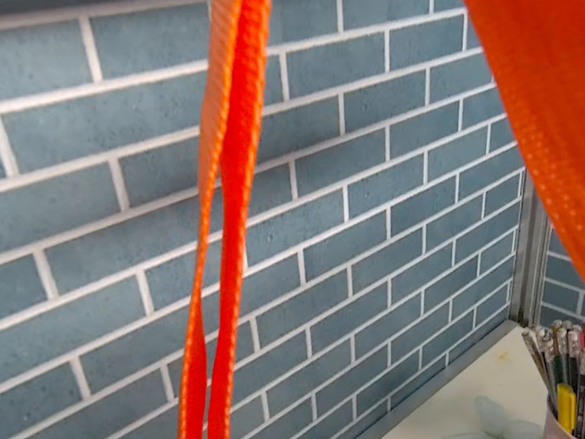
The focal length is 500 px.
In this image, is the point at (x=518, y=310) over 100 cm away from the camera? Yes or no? no
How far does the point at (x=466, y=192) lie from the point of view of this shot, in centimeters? The point at (x=466, y=192) sits 62 cm from the camera.
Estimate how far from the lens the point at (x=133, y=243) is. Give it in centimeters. The distance from the camera to the point at (x=133, y=243) is 35 cm.
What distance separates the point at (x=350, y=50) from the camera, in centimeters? Relative to the camera, the point at (x=350, y=50) sits at a depth of 45 cm.
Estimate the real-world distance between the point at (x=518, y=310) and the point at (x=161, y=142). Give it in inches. In the real scene, the point at (x=518, y=310) and the point at (x=161, y=142) are separated by 25 in, point to point.
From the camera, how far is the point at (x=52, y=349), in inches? The estimated depth of the point at (x=52, y=349) from the camera is 13 in.
